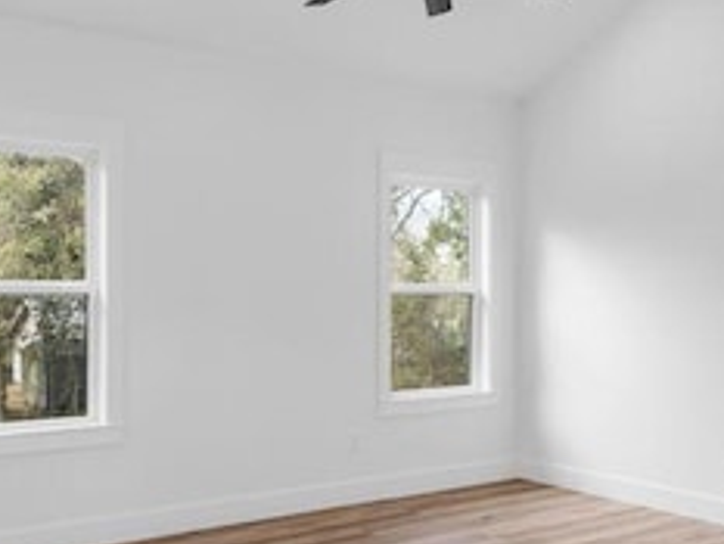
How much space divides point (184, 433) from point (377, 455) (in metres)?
1.42

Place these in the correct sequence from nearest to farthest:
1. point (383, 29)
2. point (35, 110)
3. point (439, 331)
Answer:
point (35, 110), point (383, 29), point (439, 331)

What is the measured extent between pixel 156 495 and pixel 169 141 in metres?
1.96

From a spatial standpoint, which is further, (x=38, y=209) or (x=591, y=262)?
(x=591, y=262)

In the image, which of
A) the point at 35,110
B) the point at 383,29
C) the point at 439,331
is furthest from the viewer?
the point at 439,331

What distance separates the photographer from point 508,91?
21.5 ft

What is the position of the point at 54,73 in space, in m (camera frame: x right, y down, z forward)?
(-1.60, -1.02, 4.67)

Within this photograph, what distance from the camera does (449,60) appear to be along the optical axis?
19.5 ft

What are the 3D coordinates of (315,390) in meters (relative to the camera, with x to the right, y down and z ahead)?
(-0.30, 0.73, 5.63)

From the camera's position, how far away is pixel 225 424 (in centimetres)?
524

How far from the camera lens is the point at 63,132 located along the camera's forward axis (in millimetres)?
4675

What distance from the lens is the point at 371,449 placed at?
19.4 feet

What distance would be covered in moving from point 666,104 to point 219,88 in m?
2.70

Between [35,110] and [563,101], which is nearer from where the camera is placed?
[35,110]

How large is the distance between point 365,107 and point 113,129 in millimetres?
1740

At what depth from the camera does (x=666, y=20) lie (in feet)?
18.9

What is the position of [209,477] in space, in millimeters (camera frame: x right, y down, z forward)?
(-884, 1176, 5172)

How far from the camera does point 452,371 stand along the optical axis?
6516 mm

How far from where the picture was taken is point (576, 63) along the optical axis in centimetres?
631

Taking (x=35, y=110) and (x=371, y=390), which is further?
(x=371, y=390)

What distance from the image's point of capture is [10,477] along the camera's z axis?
4.45 metres

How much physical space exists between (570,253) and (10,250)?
143 inches

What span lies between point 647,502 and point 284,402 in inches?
91.9
